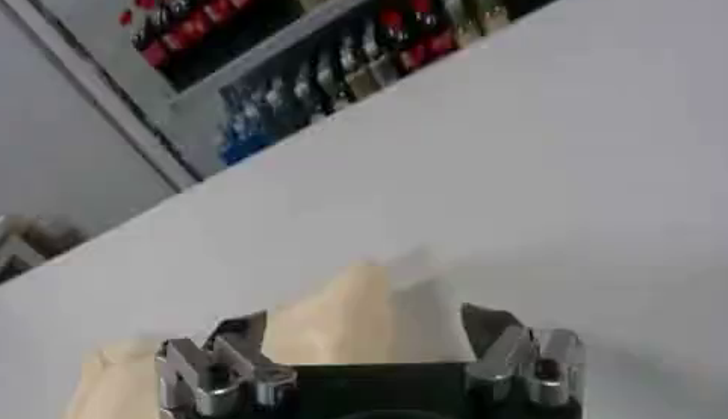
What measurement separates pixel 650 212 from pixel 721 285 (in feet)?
0.167

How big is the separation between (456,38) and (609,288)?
109.2 cm

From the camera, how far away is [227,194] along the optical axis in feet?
1.741

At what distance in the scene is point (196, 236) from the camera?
499 millimetres

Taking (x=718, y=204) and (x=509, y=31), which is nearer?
(x=718, y=204)

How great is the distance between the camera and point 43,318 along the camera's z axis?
1.855 ft

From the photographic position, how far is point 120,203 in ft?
7.713

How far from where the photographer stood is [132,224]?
2.032ft

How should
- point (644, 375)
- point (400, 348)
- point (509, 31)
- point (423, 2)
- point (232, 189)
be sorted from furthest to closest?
point (423, 2)
point (232, 189)
point (509, 31)
point (400, 348)
point (644, 375)

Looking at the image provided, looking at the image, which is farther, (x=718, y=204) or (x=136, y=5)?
(x=136, y=5)

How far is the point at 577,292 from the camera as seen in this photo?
234mm

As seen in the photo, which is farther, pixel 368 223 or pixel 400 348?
pixel 368 223

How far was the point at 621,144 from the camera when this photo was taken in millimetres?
285

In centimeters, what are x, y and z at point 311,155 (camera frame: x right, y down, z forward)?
(-5.2, -5.3, 48.9)

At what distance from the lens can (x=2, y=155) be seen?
2.202m

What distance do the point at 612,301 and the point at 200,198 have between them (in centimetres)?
45.1

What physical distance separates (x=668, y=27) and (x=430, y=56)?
938mm

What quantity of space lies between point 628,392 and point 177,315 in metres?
0.338

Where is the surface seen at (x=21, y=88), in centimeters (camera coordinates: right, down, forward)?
(-139.6, -49.3, 200.1)

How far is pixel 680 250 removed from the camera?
22.2cm

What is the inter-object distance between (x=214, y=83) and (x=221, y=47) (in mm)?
93

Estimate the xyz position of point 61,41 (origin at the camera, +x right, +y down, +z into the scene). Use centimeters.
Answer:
(-115.6, -63.9, 187.9)

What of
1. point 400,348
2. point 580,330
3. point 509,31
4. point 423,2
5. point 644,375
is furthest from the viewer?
point 423,2
